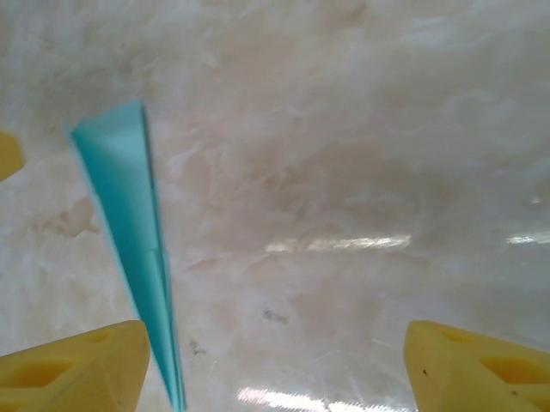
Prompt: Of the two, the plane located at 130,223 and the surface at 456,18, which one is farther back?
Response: The plane located at 130,223.

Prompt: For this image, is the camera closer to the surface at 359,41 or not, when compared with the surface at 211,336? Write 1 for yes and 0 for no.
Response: 1

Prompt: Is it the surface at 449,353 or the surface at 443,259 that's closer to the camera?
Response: The surface at 449,353.

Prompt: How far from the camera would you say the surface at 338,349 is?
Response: About 15.2cm.

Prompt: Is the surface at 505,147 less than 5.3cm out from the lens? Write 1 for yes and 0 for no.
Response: 0

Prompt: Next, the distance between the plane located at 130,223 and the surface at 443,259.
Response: About 17.5cm.

